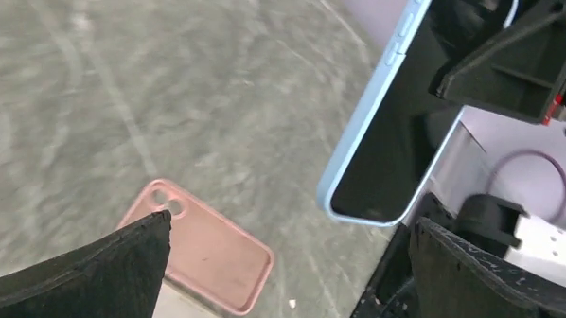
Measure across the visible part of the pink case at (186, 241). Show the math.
Actual span ≈ 15.2 cm
Edges: (133, 205), (260, 290)
Span in the image = √((260 − 133)² + (290 − 205)²) = 153 px
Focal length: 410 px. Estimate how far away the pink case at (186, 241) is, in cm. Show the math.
Depth = focal length × actual span ÷ span in the image = 410 × 15.2 ÷ 153 = 40.7 cm
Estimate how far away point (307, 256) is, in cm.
47.6
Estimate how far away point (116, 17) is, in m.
0.428
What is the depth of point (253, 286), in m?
0.425
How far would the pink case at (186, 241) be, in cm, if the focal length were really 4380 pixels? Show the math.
Depth = focal length × actual span ÷ span in the image = 4380 × 15.2 ÷ 153 = 435.1 cm
